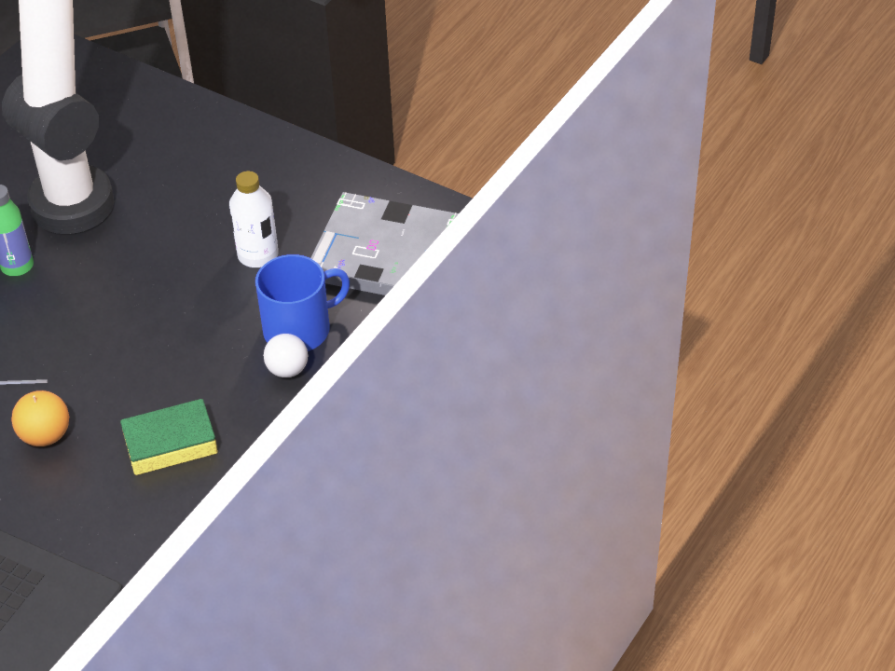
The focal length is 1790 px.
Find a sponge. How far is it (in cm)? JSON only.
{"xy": [169, 436], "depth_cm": 221.2}
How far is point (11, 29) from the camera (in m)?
3.09
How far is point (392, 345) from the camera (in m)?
1.67
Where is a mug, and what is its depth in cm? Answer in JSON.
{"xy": [294, 287], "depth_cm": 237.5}
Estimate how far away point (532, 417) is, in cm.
208.9
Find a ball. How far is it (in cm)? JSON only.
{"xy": [285, 355], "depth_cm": 227.5}
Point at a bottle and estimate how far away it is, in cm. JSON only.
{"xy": [253, 222], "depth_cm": 239.1}
